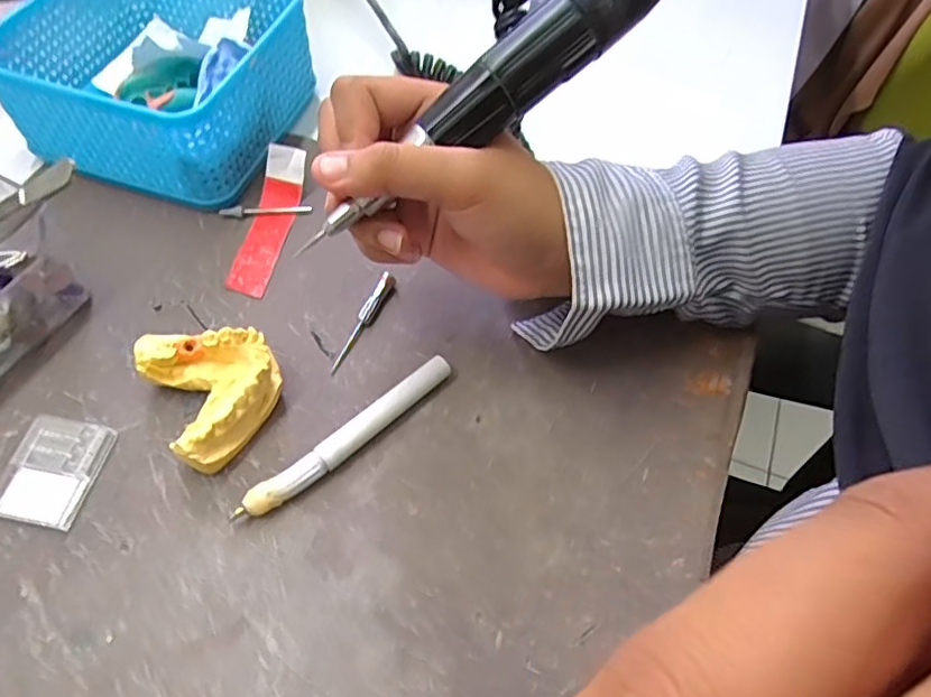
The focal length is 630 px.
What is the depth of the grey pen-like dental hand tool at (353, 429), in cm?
27.9
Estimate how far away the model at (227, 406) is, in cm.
27.9
